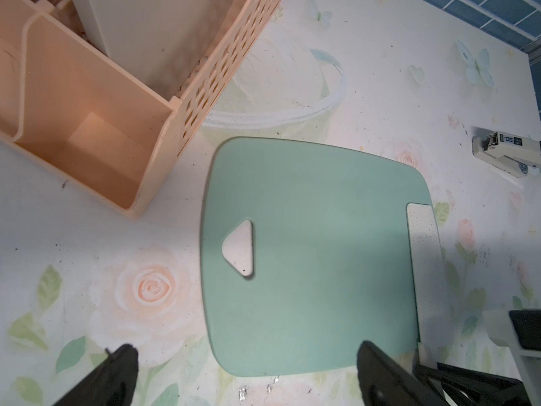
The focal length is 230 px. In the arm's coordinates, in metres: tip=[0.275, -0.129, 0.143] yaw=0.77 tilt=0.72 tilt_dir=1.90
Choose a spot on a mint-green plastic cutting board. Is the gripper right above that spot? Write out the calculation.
Mint-green plastic cutting board: pixel (326, 295)
Going straight down, the gripper lands at: (200, 290)
Gap right in the picture ≈ 0.144 m
Gap up in the picture ≈ -0.012 m
Picture right, in the arm's axes = (cos(yaw), sin(yaw)) = (cos(0.77), sin(0.77)) = (0.718, 0.696)
Picture up, in the arm's axes = (-sin(yaw), cos(yaw)) = (-0.696, 0.718)
Move = gap right × picture right + gap up × picture up = 0.144 × (0.718, 0.696) + (-0.012) × (-0.696, 0.718) = (0.112, 0.092) m
New position = tip + move = (0.275, -0.129) + (0.112, 0.092) = (0.387, -0.037) m
Distance to move = √(0.112² + 0.092²) = 0.145 m
Lined up (within 0.02 m)? 0.145 ≥ 0.02, so no
